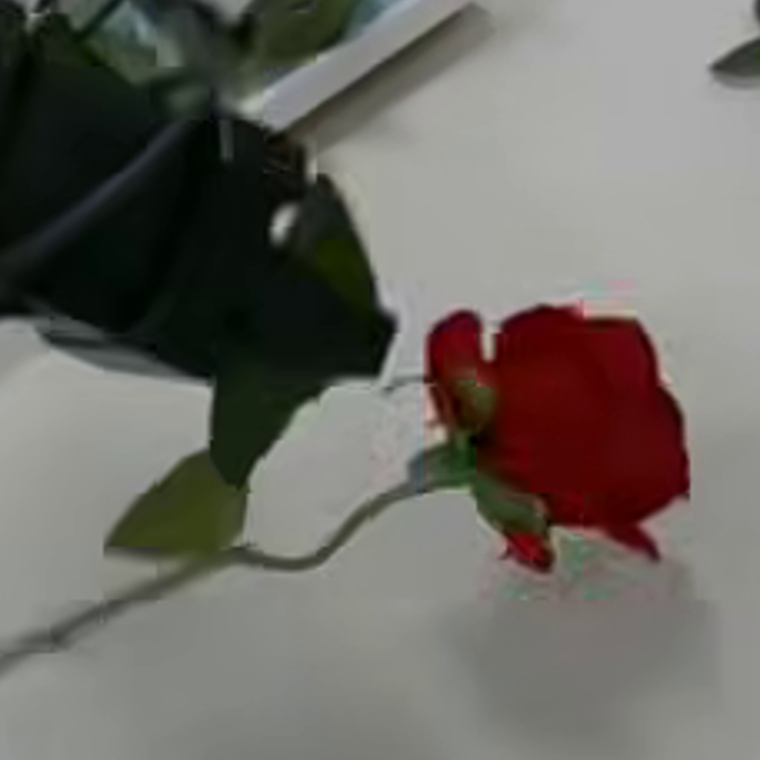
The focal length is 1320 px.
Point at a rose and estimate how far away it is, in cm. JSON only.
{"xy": [558, 411], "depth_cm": 38.7}
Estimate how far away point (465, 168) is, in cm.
65.9
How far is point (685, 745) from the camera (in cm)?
39.2
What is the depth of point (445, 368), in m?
0.41
